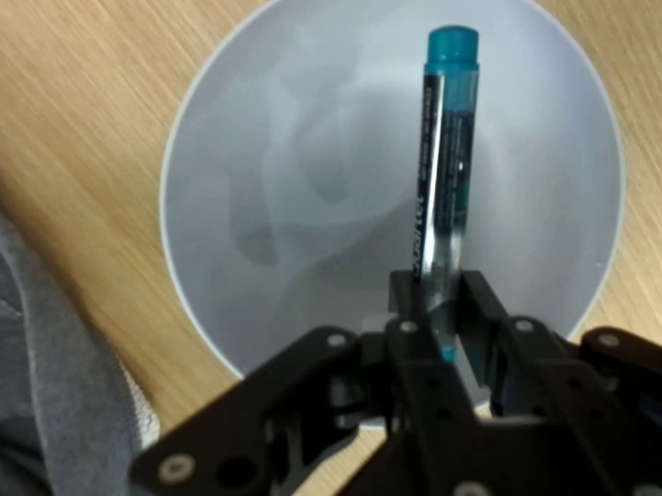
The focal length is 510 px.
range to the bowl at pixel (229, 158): 20.2 centimeters.
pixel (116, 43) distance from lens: 21.8 centimeters.
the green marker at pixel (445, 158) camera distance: 14.3 centimeters.
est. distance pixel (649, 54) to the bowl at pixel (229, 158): 20.8 centimeters.
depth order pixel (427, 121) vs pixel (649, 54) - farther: Pixel (649, 54).
